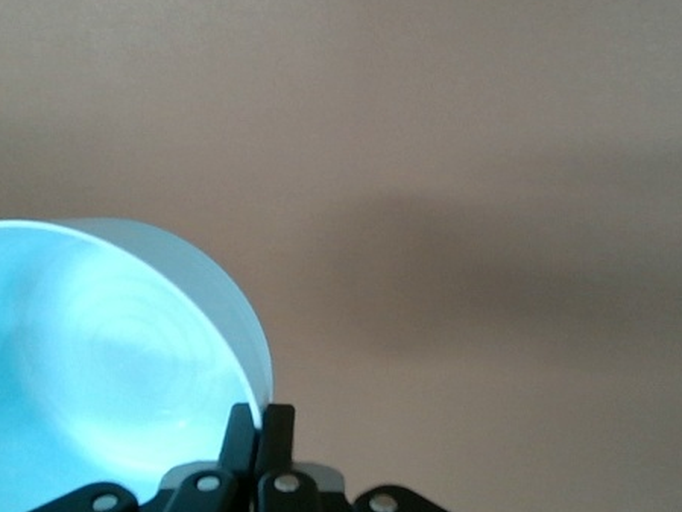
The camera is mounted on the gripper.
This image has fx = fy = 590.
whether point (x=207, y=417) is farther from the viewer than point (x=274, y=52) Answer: no
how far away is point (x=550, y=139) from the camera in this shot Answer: 41.2 centimetres
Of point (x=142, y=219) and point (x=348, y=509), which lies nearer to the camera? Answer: point (x=348, y=509)
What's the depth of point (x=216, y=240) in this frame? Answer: 46.0 centimetres
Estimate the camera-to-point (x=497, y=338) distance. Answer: 46.3 centimetres
